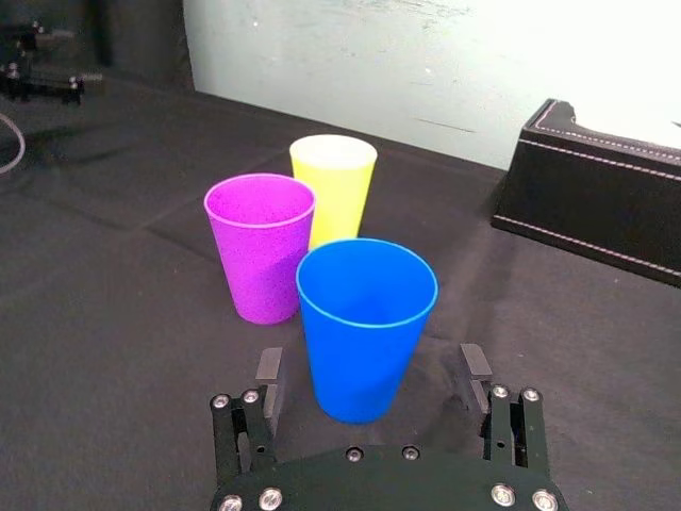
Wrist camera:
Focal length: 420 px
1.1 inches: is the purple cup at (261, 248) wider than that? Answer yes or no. Yes
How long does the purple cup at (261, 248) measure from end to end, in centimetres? About 9.3 centimetres
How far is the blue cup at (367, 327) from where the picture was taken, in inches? About 6.3 inches
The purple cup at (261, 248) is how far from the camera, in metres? About 0.229 metres
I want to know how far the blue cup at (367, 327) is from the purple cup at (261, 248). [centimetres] About 9.3 centimetres
